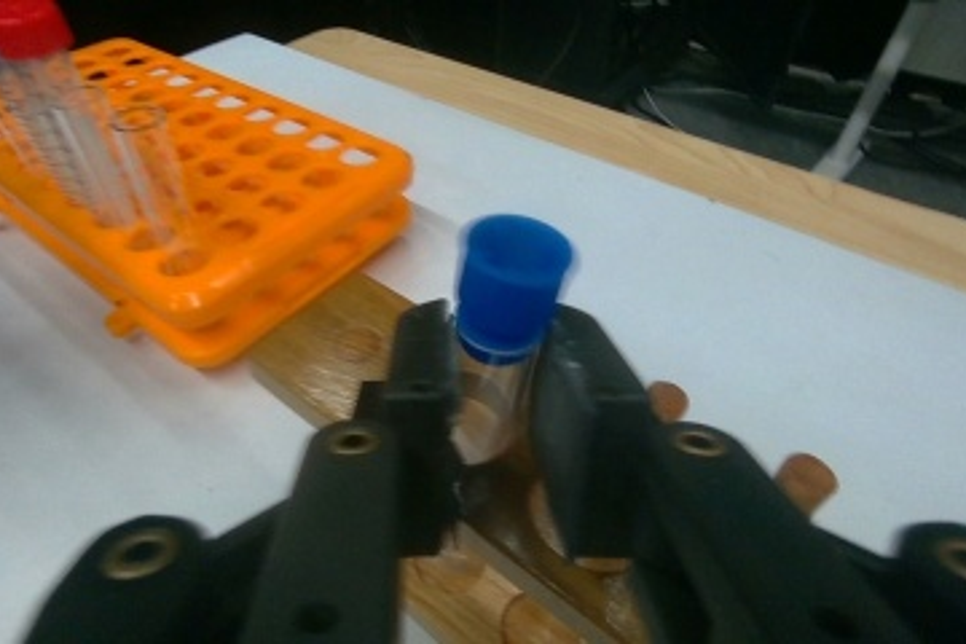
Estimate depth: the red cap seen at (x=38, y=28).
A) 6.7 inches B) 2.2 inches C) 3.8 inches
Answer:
A) 6.7 inches
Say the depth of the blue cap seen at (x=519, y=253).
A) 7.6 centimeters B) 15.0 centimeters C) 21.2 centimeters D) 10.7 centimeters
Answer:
A) 7.6 centimeters
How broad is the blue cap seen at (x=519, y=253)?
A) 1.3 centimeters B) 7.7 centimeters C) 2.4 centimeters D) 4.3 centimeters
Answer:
A) 1.3 centimeters
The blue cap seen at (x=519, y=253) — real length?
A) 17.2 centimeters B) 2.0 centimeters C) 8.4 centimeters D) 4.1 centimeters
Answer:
B) 2.0 centimeters
